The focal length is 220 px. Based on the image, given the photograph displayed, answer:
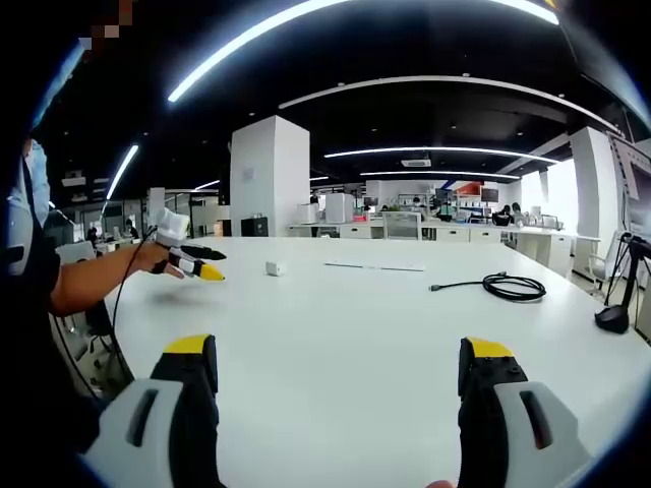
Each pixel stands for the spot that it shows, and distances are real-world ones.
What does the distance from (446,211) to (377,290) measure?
5830 mm

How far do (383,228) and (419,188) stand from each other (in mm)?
3697

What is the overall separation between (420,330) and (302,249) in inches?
29.86

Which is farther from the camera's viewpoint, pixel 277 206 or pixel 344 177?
pixel 344 177

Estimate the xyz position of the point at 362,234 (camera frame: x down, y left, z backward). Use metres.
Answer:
(-0.155, -0.316, -2.608)

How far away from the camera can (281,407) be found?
0.14 m

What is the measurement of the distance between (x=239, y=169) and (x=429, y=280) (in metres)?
3.58

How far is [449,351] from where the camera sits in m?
0.20

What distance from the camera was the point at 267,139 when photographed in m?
2.95

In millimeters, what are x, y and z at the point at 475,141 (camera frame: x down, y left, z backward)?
(-2451, -3226, -3783)

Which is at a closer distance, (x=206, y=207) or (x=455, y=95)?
(x=455, y=95)

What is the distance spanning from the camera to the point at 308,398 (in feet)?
0.51

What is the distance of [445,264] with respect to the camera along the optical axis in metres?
0.59

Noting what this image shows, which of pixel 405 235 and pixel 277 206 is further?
pixel 277 206

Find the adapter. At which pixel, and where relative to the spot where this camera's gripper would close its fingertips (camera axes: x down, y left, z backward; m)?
[273,268], offset (0.002, 0.177, -0.415)

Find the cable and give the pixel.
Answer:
(506, 288)

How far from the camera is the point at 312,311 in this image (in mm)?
338

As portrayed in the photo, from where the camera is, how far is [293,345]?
242mm

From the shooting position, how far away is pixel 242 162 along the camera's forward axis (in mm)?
3157
